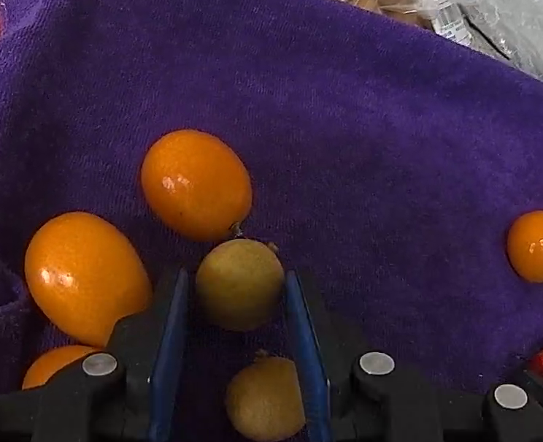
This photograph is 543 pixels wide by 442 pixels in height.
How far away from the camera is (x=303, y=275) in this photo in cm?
11.4

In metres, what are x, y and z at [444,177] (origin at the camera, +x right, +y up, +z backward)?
(0.082, 0.019, -0.200)

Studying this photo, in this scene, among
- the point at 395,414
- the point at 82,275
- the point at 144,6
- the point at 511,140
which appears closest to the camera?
the point at 395,414

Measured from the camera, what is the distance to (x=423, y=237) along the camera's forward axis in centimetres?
17.9

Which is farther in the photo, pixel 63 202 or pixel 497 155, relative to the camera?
pixel 497 155

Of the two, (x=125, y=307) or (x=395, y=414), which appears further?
(x=125, y=307)

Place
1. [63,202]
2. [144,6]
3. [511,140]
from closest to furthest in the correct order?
[63,202] < [144,6] < [511,140]

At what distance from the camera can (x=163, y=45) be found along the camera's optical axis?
0.17 m

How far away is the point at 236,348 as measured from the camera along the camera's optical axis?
135mm

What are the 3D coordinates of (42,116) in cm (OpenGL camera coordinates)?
(-7.1, 3.1, -12.4)

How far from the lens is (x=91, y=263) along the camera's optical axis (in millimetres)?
105

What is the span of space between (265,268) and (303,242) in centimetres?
4.2

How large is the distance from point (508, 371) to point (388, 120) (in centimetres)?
12.7

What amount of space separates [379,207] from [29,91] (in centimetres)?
13.6

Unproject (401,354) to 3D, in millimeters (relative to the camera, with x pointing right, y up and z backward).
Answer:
(47, -49, -153)

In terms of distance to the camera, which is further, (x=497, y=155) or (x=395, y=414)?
(x=497, y=155)

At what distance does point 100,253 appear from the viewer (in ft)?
0.35

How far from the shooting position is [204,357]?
13.1cm

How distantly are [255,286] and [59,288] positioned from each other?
50mm

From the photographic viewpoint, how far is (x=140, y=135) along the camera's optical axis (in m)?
0.15

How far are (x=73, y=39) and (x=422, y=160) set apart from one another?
15.8 cm

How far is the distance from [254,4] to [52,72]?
0.09 m

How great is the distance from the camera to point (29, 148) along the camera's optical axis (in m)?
0.12
